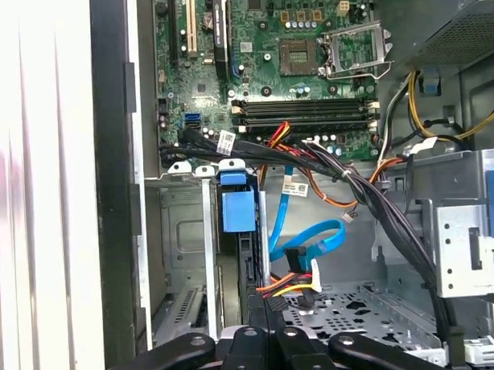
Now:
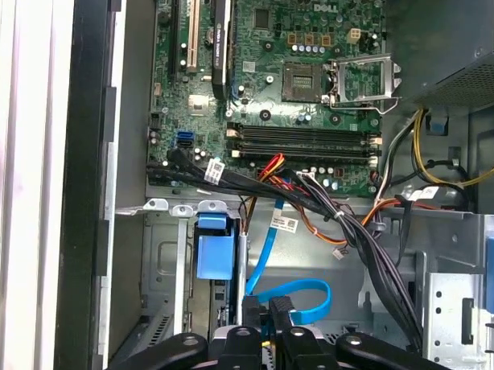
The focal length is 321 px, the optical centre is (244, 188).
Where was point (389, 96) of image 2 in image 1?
[382, 61]
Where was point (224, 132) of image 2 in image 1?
[229, 110]
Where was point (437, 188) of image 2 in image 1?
[436, 138]
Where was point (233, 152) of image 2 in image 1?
[240, 127]
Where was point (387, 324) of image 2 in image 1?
[401, 277]
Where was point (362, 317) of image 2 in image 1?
[376, 276]
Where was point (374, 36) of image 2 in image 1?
[362, 6]
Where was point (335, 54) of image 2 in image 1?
[327, 27]
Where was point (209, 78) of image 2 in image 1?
[210, 61]
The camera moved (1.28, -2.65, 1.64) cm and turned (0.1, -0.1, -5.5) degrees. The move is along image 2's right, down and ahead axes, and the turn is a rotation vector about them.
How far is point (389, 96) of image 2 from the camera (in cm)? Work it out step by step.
Same point in image 1: (382, 61)
Lens distortion: small
Corrected for the turn = (382, 61) rotated by (-0.1, 0.1, 5.5) degrees = (394, 75)
Shift in y = 75 - 96 = -21 px
Pixels from centre = 75 - 188 = -113 px
Depth = (focal length * move down - pixels from centre * move ahead) / shift = (321 * (-2.65) - (-113) * 1.64) / (-21) = (-850.65 - (-185.32)) / (-21) = -665.33 / (-21) = 31.7 cm
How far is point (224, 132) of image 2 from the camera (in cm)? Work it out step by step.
Same point in image 1: (229, 110)
Lens distortion: small
Corrected for the turn = (229, 110) rotated by (-0.1, 0.1, 5.5) degrees = (237, 110)
Shift in y = 110 - 132 = -22 px
Pixels from centre = 110 - 188 = -78 px
Depth = (focal length * move down - pixels from centre * move ahead) / shift = (321 * (-2.65) - (-78) * 1.64) / (-22) = (-850.65 - (-127.92)) / (-22) = -722.73 / (-22) = 32.9 cm
